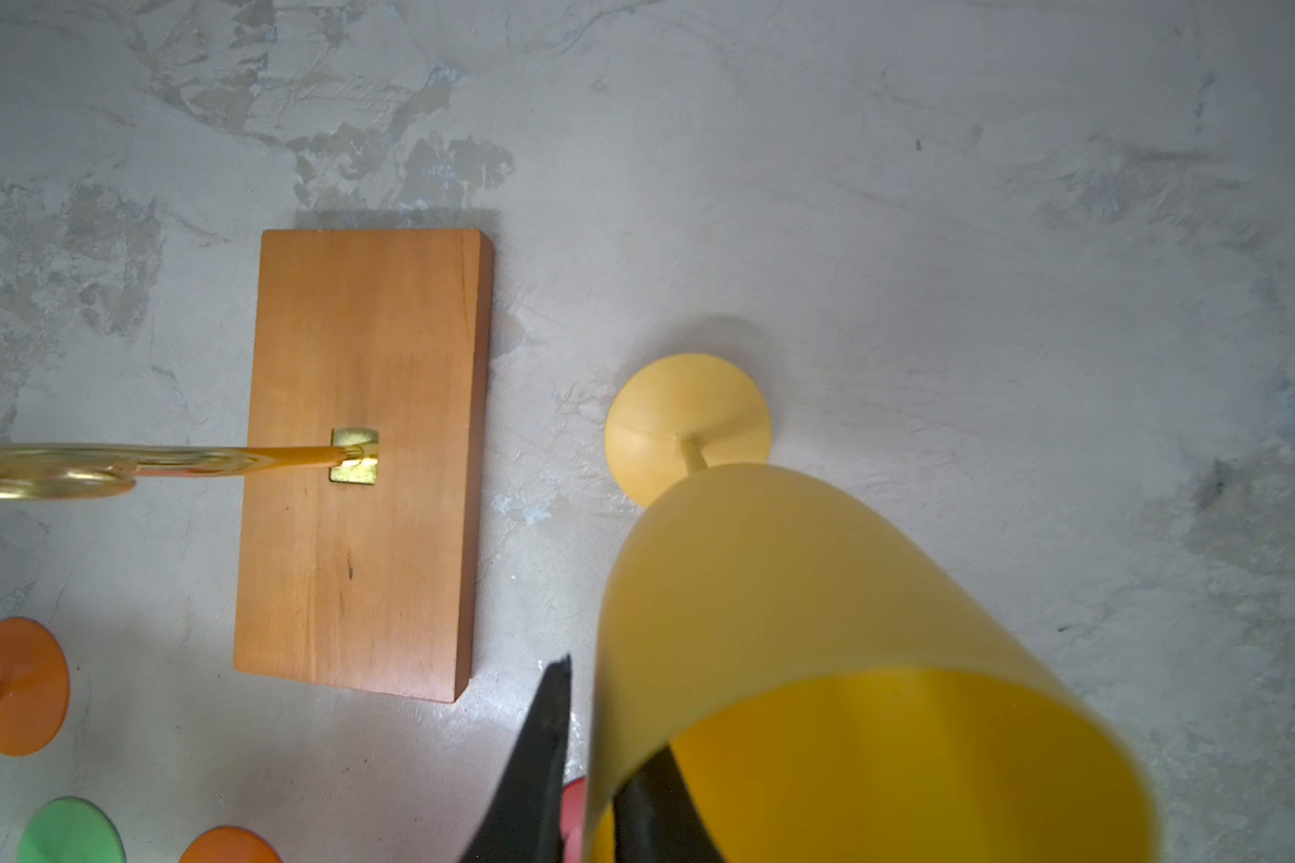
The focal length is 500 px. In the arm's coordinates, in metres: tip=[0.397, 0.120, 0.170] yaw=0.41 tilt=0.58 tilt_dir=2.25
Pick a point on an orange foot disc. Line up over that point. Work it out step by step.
Orange foot disc: pixel (18, 654)
Going straight down, the gripper lands at: (637, 551)
Gap right in the image ~ -0.370 m
Gap up in the image ~ -0.066 m
Image right, in the arm's axes = (cos(yaw), sin(yaw)) = (cos(0.41), sin(0.41)) = (0.917, 0.399)
Image up, in the arm's axes = (-sin(yaw), cos(yaw)) = (-0.399, 0.917)
Move = gap right * image right + gap up * image up = -0.370 * (0.917, 0.399) + (-0.066) * (-0.399, 0.917) = (-0.313, -0.208) m
Goal = tip + move = (0.397, 0.120) + (-0.313, -0.208) = (0.084, -0.088) m
Distance to move = sqrt((-0.313)**2 + (-0.208)**2) = 0.376 m
Lined up to begin with (within 0.02 m)? 0.376 >= 0.02, so no
